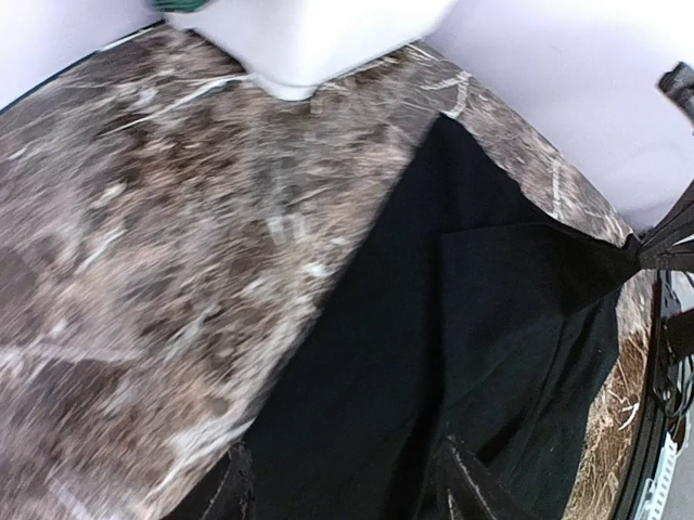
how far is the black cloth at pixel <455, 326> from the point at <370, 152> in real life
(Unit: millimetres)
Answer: ~171 mm
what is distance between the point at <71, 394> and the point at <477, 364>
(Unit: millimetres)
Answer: ~278 mm
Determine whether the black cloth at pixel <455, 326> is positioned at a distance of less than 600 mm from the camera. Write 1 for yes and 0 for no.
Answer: 1
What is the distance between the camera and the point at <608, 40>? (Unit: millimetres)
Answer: ~358 mm
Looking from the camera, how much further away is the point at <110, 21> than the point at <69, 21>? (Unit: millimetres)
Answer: ~42 mm
